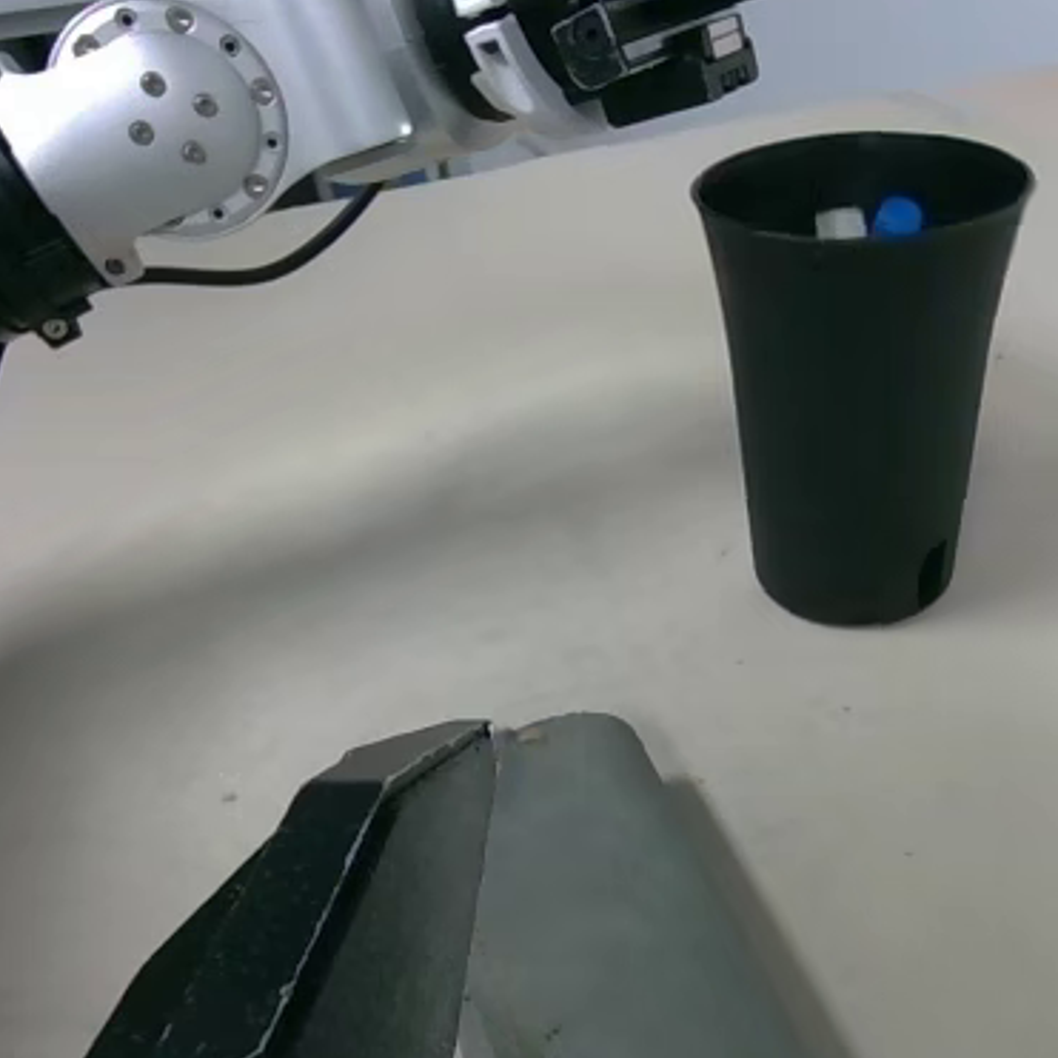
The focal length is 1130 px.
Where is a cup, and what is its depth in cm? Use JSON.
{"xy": [862, 380], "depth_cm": 25.5}
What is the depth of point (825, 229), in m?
0.287
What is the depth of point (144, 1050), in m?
0.061
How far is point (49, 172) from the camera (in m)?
0.261
